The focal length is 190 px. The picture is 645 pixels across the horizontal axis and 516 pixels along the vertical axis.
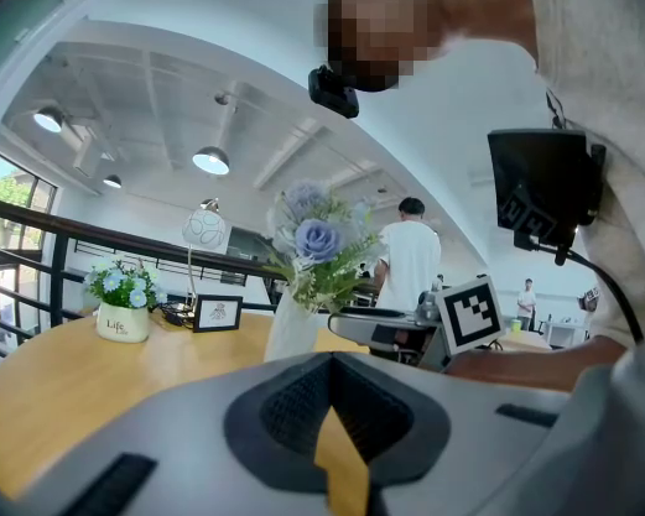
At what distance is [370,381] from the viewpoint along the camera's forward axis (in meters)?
0.069

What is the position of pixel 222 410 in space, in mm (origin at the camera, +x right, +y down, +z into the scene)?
(-33, 50, 47)

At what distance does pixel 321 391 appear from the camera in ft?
0.289

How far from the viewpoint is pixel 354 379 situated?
0.079m

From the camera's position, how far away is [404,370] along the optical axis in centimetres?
7.6

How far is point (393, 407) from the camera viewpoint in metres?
0.054

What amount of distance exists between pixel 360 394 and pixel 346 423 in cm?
3.0

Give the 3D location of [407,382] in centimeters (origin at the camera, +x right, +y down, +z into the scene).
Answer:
(3.5, 5.2, 6.4)

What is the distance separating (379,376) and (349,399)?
0.98 inches

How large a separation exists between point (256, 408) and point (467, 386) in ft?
0.258

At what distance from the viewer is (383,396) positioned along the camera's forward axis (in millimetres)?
59

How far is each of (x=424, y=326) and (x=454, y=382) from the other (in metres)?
0.127

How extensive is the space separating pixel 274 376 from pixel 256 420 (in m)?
0.026

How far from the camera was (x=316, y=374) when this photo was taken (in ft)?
0.275

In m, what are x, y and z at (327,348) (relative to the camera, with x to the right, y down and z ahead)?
(0.014, 0.276, 0.534)

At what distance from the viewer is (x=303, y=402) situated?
0.072 meters

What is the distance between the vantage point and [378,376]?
0.072m
